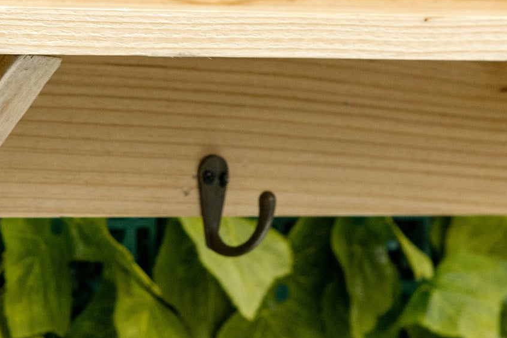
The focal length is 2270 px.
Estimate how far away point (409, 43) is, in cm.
62.3
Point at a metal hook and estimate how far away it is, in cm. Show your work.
Location: (217, 200)
Opposite edges: (201, 161), (250, 249)
Span in the image = sqrt((250 - 201)^2 + (249 - 161)^2) = 101 px
Real span ≈ 3.3 cm
Distance = focal length * real span / span in the image = 2270 * 3.3 / 101 = 74.2 cm
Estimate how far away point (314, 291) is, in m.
0.934
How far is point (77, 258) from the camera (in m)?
0.878
